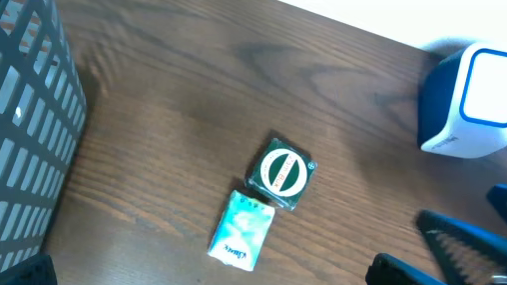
After a pan to centre the white barcode scanner that goes twice as far as needed, on which side of centre does the white barcode scanner end up, right or left?
a: left
b: right
a
Starting at the middle of the photo, does the path to the white barcode scanner head towards or away from the left border?
a: away from
b: towards
a
If this photo were turned upside down, which would then appear higher in it: the white barcode scanner or the teal pack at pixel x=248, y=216?
a: the white barcode scanner
b: the teal pack
b
